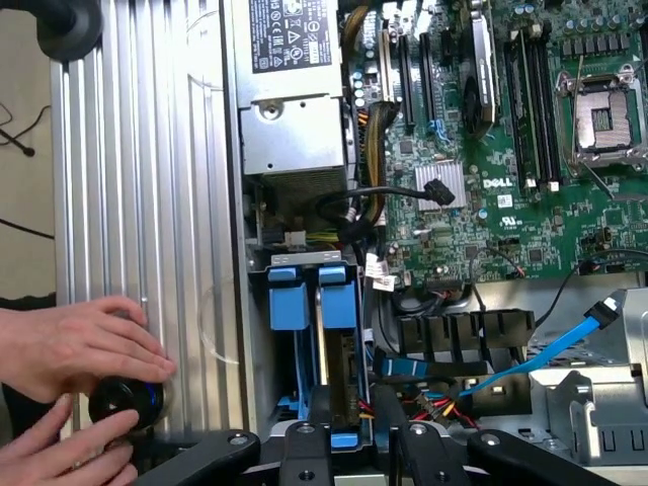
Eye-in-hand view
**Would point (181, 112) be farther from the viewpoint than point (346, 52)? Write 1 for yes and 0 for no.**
1

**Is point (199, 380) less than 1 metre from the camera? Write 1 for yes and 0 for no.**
1

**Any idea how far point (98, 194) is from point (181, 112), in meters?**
0.129 metres

